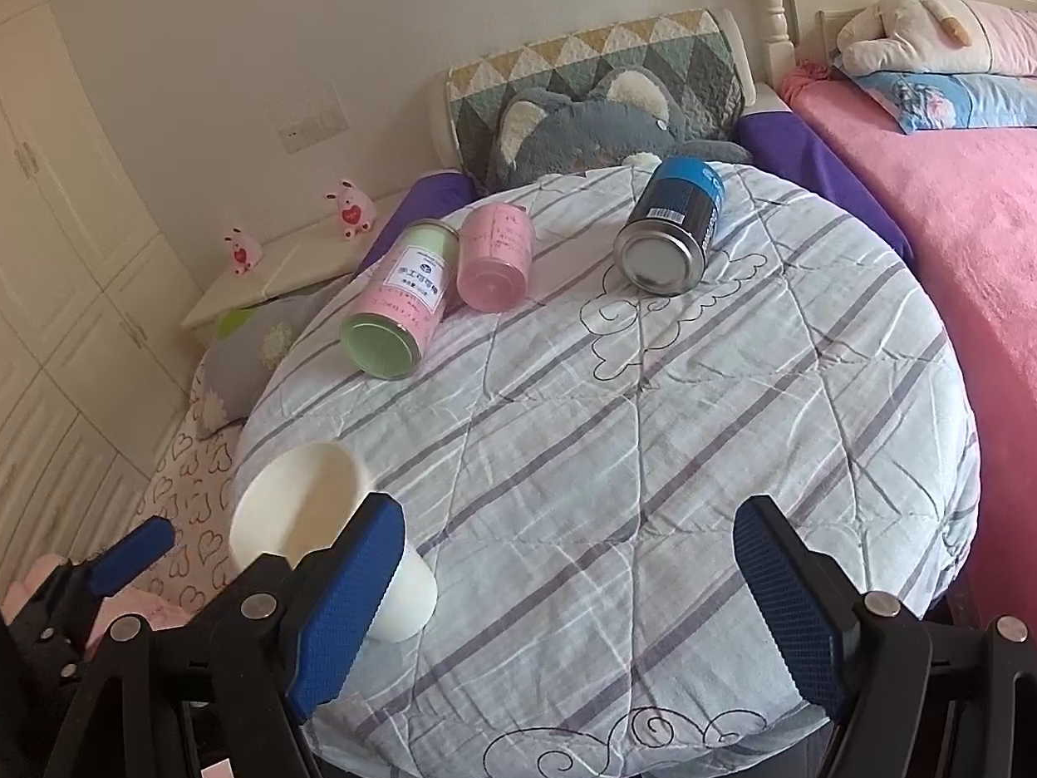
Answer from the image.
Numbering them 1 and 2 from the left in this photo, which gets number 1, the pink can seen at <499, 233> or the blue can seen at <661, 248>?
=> the pink can
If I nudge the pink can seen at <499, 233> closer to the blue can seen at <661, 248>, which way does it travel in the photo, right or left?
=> right
